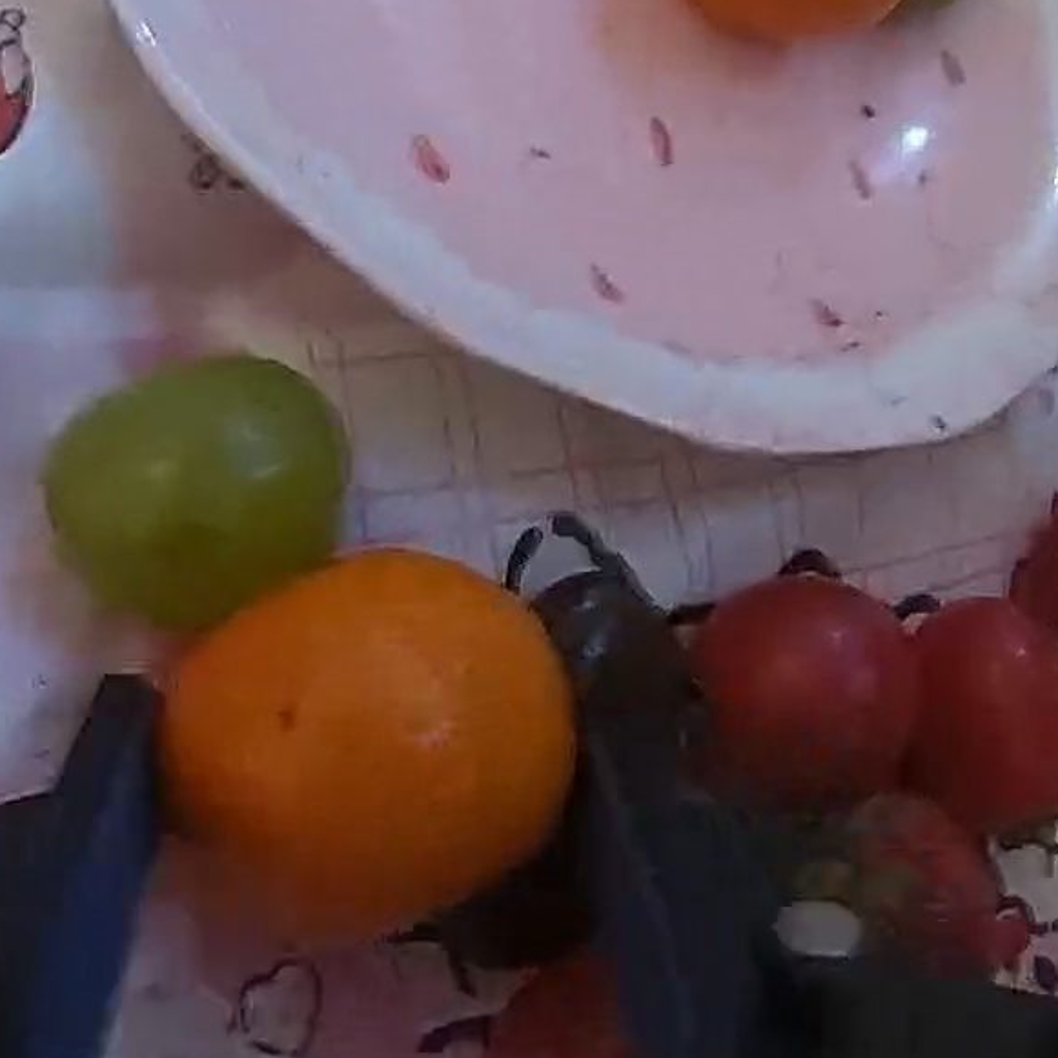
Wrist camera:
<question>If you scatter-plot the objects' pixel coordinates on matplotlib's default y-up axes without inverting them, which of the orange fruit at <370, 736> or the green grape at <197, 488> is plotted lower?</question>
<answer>the green grape</answer>
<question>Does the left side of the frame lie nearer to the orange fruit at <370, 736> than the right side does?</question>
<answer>yes</answer>
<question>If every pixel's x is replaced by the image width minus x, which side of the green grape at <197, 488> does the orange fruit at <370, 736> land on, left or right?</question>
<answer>left</answer>
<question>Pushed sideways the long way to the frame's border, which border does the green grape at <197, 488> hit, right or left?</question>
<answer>right</answer>
